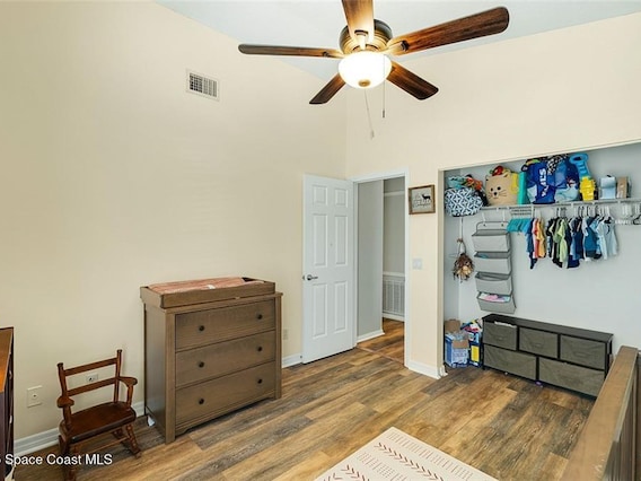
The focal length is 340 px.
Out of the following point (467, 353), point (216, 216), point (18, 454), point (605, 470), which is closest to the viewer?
point (605, 470)

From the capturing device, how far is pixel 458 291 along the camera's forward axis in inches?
174

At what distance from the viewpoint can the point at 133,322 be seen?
2767 millimetres

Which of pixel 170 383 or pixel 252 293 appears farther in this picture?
pixel 252 293

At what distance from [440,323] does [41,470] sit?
11.3 ft

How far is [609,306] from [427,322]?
174 centimetres

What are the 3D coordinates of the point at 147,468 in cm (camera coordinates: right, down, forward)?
(-111, 145, 218)

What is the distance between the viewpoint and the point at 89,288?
2553 millimetres

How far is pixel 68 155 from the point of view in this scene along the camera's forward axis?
8.07ft

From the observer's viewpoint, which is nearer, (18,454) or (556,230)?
(18,454)

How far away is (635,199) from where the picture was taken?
308 centimetres

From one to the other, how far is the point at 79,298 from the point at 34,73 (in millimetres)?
1585

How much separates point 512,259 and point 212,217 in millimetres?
3357

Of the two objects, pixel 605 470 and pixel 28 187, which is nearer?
pixel 605 470

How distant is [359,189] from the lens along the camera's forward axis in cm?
483

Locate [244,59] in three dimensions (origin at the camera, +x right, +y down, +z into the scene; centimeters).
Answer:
(-77, -183, 346)

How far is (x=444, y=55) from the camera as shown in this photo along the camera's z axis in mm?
3577

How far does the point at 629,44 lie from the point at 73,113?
4.17 meters

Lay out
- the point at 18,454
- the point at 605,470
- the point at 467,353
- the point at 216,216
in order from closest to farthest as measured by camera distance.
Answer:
1. the point at 605,470
2. the point at 18,454
3. the point at 216,216
4. the point at 467,353

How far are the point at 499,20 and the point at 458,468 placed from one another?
101 inches

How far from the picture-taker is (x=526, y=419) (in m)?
2.78

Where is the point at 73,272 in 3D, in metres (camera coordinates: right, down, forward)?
(-1.80, 0.23, 2.48)

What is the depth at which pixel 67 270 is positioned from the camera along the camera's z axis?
8.05 ft
